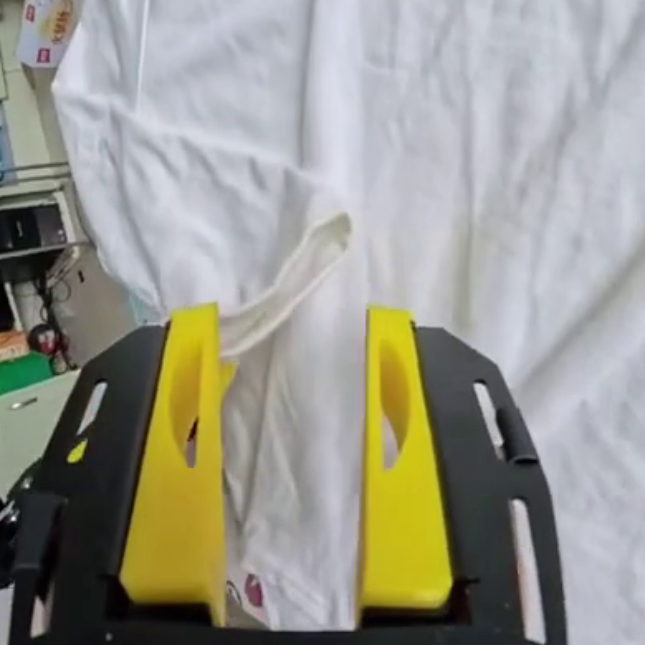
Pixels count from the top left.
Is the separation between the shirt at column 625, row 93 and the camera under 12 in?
Yep.

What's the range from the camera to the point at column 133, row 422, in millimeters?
82 mm.

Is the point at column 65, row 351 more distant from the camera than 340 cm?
Nope.

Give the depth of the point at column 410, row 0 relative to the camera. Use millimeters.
167 mm.

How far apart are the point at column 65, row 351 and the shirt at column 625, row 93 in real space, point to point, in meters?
2.300 m.

